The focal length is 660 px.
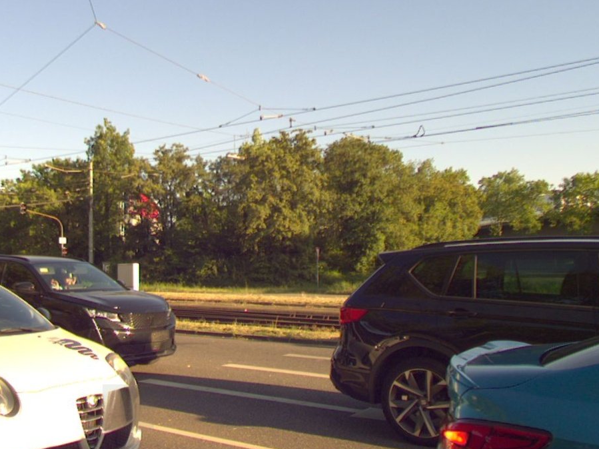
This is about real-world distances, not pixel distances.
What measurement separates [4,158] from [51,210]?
3623 cm

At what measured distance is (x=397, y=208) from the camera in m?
51.1

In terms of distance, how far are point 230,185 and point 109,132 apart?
41.2ft

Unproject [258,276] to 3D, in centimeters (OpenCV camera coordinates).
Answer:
(-298, 365, 4861)

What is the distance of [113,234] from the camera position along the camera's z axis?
2385 inches

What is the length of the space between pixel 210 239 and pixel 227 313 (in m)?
29.7

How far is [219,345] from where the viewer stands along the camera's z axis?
12819 mm

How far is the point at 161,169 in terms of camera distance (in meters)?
54.4

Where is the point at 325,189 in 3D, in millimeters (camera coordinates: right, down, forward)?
(1804, -2529, 50857)

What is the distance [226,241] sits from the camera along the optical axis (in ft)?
168

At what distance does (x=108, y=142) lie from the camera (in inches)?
2403

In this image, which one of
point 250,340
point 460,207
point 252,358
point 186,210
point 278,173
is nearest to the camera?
point 252,358

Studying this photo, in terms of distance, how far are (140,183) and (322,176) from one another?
14765 mm

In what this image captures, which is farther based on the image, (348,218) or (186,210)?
(186,210)

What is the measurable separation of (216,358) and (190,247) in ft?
137

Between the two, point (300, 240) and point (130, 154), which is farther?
point (130, 154)

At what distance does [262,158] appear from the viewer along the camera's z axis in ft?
155

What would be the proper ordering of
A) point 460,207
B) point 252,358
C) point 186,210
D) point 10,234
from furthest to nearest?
point 10,234 → point 460,207 → point 186,210 → point 252,358

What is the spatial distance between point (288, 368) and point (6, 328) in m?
5.64

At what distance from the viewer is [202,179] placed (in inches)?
2308

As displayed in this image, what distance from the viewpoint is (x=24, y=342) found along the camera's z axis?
4.33 m

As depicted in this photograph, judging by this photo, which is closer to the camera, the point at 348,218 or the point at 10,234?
the point at 348,218

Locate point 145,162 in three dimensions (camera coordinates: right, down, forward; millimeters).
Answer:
(-12866, -5093, 54946)
